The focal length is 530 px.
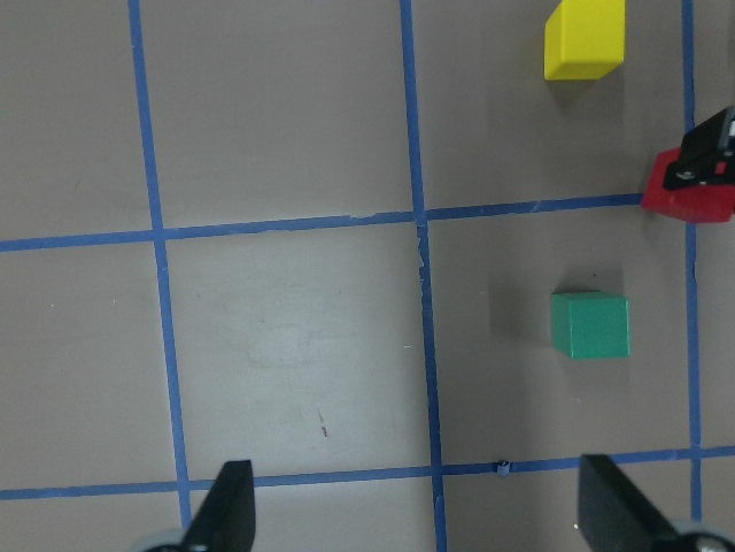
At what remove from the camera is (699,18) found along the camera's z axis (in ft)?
1.505

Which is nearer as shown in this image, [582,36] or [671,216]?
[582,36]

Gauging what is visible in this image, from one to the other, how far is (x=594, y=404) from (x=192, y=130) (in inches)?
17.38

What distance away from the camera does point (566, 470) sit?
0.496 meters

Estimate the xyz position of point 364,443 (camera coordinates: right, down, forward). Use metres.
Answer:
(-0.006, 0.154, 0.498)

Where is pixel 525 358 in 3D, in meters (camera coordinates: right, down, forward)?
(0.142, 0.073, 0.488)

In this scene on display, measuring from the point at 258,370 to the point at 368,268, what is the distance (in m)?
0.139

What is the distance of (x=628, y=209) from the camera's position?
18.67 inches

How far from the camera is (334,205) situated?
1.574ft

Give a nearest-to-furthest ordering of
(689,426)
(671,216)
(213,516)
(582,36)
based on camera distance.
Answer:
(213,516)
(582,36)
(671,216)
(689,426)

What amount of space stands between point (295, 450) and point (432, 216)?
25.1cm

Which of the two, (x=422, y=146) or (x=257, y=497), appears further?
(x=257, y=497)

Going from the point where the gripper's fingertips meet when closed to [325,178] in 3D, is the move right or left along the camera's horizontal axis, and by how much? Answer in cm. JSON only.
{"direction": "left", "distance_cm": 5.3}

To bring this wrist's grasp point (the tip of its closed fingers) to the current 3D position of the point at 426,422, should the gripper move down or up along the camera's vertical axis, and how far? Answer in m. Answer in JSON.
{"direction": "down", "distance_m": 0.077}

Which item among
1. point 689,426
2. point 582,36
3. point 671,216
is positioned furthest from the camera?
point 689,426

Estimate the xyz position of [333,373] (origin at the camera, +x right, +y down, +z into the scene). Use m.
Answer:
(-0.034, 0.088, 0.493)

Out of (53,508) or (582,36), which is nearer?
(582,36)

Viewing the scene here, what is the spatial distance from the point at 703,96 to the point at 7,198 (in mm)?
630

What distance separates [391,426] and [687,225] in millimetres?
322

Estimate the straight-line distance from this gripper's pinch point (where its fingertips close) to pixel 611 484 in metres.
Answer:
0.057

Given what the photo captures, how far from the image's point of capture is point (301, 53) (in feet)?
1.538

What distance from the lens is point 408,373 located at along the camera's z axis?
49.1 cm

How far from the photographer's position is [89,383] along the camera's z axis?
499mm

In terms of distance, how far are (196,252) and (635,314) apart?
40.2cm

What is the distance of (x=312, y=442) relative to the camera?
49.9 centimetres

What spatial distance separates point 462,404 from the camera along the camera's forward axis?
49.3 cm

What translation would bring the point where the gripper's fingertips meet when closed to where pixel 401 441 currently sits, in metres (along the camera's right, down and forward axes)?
(0.016, 0.094, 0.337)
